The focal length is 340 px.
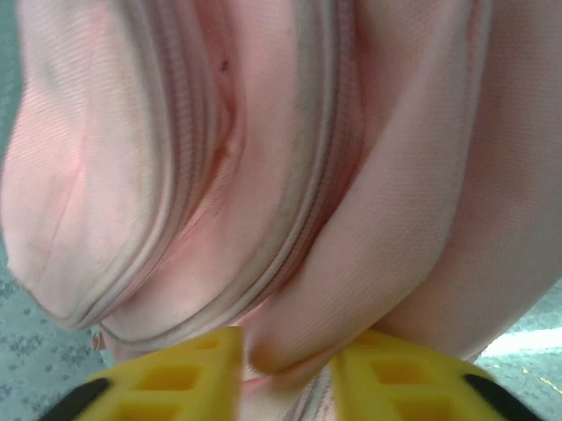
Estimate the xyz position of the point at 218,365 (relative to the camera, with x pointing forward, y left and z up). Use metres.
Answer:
(0.069, 0.013, -0.031)

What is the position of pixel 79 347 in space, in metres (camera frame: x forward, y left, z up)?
(0.669, 0.399, -0.270)

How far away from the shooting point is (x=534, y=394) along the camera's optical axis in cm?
12.0

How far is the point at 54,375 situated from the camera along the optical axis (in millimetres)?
633

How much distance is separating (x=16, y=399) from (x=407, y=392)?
0.783 meters

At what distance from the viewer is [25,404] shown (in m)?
0.599

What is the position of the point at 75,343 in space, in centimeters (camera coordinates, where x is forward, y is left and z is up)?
(66.8, 40.8, -26.1)

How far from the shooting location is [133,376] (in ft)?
0.214

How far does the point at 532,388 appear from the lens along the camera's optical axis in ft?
0.395

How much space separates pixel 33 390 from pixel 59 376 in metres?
0.040

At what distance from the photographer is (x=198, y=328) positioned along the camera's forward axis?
10.5cm

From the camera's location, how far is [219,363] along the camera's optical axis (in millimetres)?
69

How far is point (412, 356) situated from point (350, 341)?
0.043 feet

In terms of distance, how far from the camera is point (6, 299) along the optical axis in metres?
0.639

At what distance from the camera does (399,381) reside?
0.235 ft
